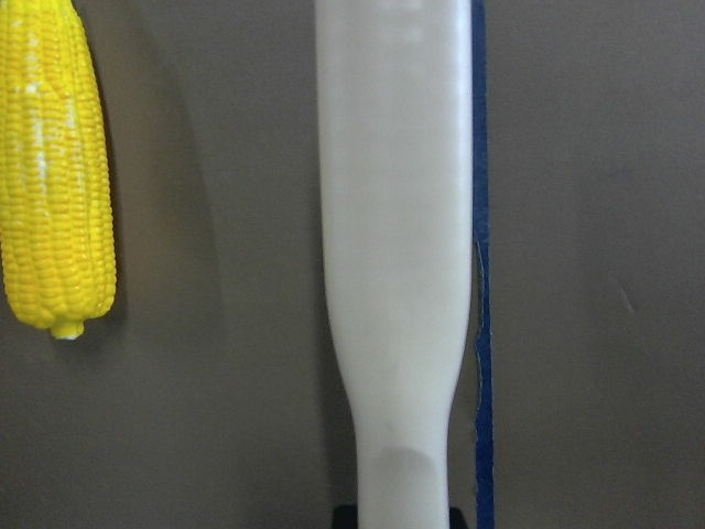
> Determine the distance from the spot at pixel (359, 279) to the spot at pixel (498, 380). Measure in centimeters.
About 20.1 centimeters
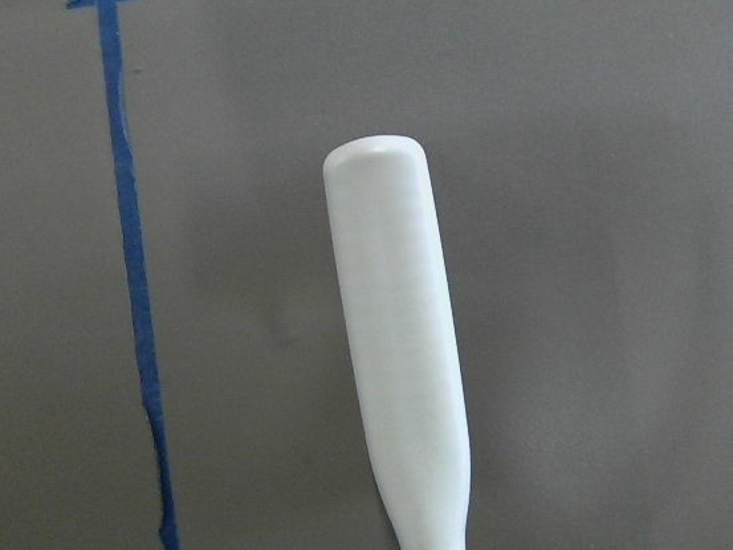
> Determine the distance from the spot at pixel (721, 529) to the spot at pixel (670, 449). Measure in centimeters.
About 4.4 centimeters
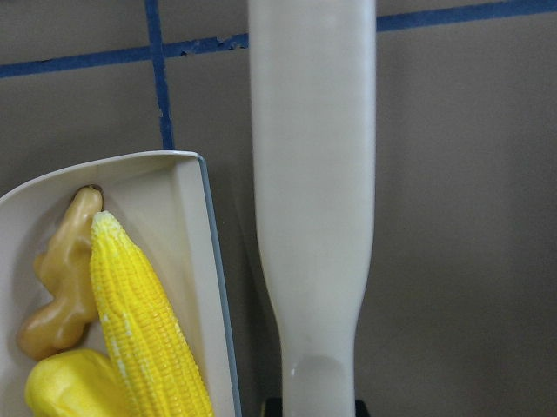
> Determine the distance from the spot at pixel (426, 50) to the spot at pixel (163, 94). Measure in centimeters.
About 19.1 centimeters
